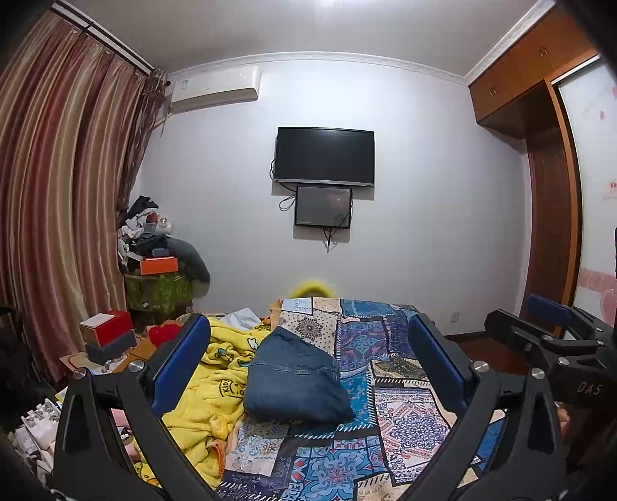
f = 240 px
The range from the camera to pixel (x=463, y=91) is one hundred fifty-two centimetres.
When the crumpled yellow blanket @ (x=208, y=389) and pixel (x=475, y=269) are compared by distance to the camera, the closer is the crumpled yellow blanket @ (x=208, y=389).
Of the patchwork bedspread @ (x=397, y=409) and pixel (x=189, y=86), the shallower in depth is the patchwork bedspread @ (x=397, y=409).
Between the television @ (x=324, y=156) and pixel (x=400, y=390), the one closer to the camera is pixel (x=400, y=390).
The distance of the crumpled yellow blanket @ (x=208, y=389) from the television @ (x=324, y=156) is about one hundred fifty-four centimetres.
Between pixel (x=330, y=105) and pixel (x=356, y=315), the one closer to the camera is pixel (x=356, y=315).
